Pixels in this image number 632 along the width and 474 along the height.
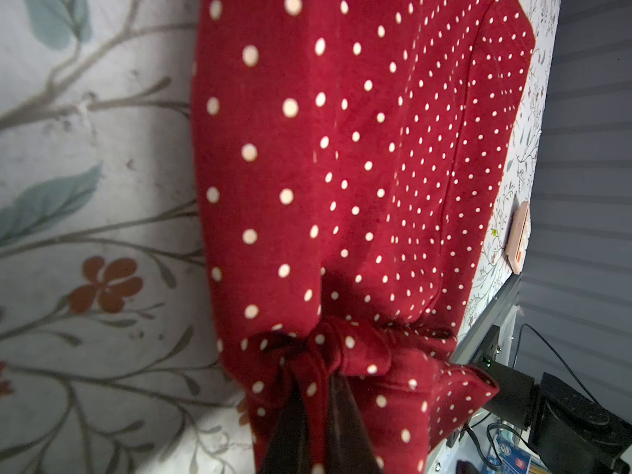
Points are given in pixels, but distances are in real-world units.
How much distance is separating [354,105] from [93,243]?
88 mm

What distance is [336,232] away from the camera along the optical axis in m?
0.111

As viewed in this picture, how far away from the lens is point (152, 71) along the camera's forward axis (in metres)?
0.068

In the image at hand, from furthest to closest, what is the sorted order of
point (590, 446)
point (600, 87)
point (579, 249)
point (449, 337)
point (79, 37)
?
point (579, 249) > point (600, 87) > point (590, 446) > point (449, 337) > point (79, 37)

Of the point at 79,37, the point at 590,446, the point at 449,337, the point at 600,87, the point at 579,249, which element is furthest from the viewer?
the point at 579,249

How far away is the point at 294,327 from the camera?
0.282 ft

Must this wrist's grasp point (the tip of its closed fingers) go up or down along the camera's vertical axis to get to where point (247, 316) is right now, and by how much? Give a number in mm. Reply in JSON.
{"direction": "up", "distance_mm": 28}

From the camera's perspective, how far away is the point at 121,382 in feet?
0.242

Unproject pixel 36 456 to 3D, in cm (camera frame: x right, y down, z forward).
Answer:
(-6.7, 5.0, 6.4)

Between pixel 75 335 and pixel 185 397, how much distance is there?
3.9 cm

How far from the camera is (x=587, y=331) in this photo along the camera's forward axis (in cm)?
51.8

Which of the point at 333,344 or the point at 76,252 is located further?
the point at 333,344

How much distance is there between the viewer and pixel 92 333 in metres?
0.067

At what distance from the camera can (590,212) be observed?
1.562ft

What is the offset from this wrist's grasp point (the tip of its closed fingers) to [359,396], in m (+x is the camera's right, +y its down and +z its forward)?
(0.018, 0.009, 0.010)

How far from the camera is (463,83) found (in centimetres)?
18.0

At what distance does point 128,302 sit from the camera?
0.072m

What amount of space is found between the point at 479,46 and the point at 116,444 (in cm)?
26.6

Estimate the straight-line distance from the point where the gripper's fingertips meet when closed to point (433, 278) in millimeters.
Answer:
120

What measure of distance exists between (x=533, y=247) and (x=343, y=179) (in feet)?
2.036

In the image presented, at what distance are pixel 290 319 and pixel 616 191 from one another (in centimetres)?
63.9

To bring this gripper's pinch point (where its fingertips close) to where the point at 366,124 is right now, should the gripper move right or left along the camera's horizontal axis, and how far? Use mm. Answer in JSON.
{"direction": "right", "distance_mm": 20}

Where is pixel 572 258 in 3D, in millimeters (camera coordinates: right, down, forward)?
(486, 39, 507)

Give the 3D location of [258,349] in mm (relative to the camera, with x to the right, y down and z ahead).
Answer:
(-18, 33, 83)

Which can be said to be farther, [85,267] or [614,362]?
[614,362]

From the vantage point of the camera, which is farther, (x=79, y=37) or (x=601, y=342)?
(x=601, y=342)

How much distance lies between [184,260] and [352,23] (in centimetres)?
8.9
